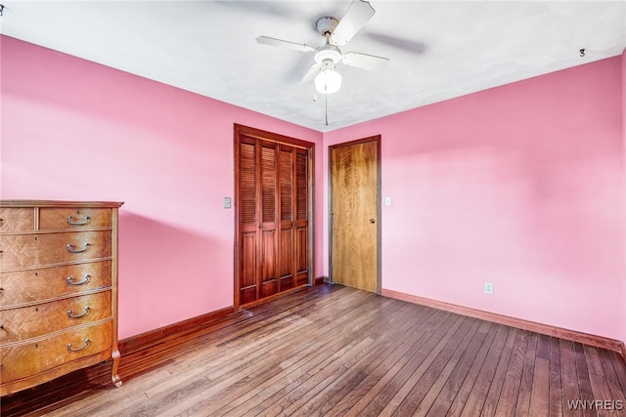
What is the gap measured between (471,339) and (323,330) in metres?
1.34

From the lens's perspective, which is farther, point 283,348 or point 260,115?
point 260,115

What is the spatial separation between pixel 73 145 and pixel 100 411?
1868 mm

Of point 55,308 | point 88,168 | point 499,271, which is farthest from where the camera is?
point 499,271

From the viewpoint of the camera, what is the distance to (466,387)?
1771 millimetres

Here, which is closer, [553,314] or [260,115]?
[553,314]

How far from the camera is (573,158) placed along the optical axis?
231 cm

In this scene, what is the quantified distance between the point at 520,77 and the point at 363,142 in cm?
179

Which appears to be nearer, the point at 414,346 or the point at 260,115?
the point at 414,346

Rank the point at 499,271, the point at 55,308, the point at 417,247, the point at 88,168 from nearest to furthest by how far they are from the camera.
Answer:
the point at 55,308 → the point at 88,168 → the point at 499,271 → the point at 417,247

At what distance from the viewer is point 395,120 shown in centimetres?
343

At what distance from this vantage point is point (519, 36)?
1.88 metres

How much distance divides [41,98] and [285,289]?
3.04 meters

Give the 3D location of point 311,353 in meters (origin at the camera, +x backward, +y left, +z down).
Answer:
(-2.17, 0.01, 1.19)

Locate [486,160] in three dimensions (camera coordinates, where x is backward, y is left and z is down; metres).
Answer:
(-2.75, -1.81, -0.50)

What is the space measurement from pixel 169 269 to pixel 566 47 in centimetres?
382

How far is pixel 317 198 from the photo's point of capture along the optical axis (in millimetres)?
4094

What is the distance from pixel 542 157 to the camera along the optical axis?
245cm

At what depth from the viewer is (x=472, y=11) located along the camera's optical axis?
5.35 ft

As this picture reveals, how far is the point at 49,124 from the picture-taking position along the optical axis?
196 cm

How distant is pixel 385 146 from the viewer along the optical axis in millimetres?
3518

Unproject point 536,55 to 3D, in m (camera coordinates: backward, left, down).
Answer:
(-2.12, -1.79, -1.23)

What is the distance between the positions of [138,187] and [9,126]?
0.85m
